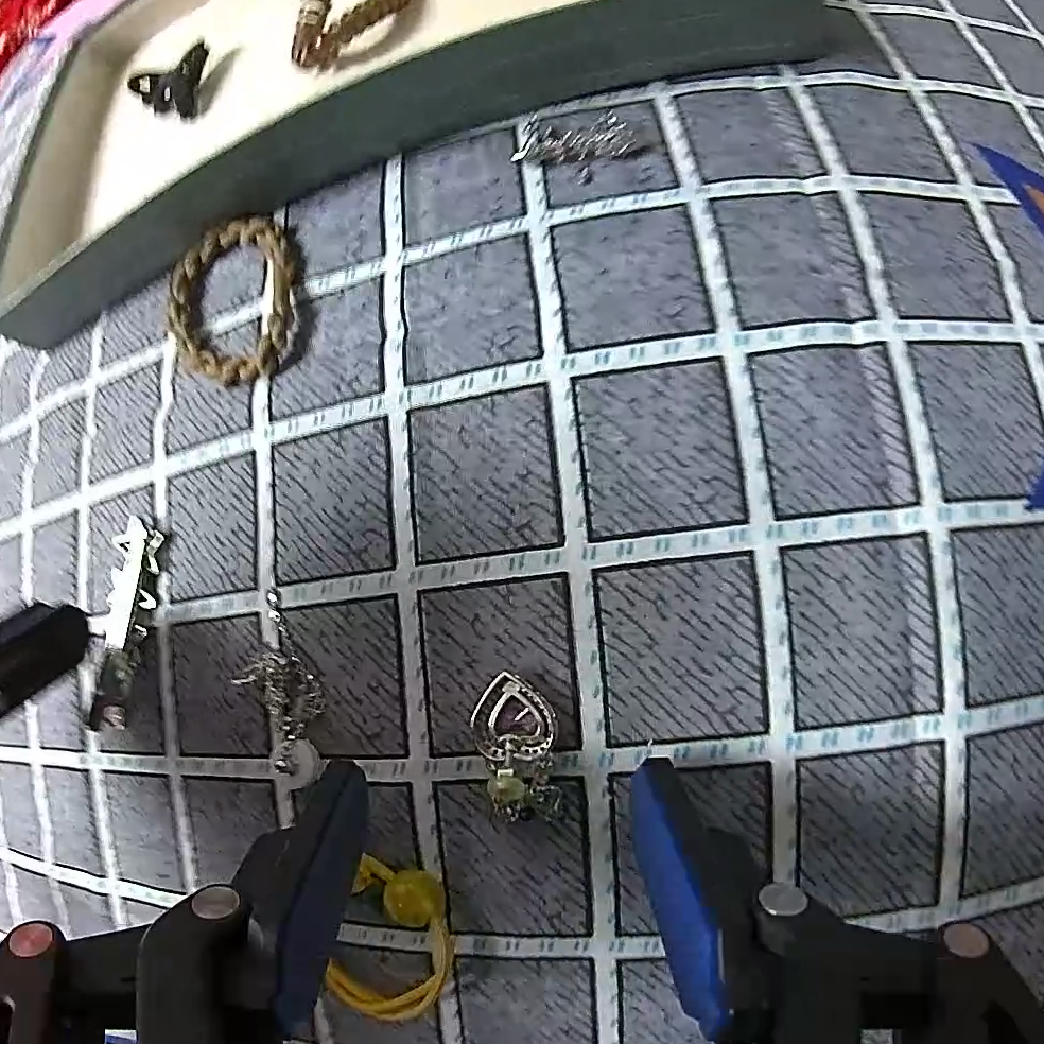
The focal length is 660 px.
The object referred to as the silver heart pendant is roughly 3 cm long.
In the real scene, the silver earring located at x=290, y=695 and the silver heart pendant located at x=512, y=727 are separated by 6 cm, point to point.
